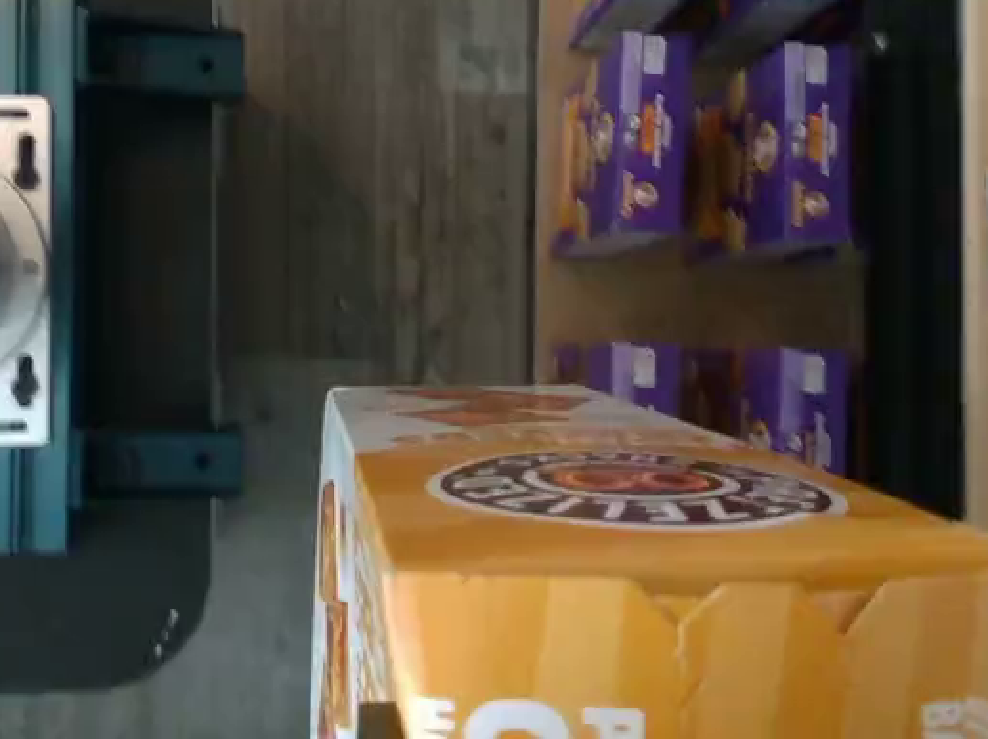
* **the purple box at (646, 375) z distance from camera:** 78.3 centimetres
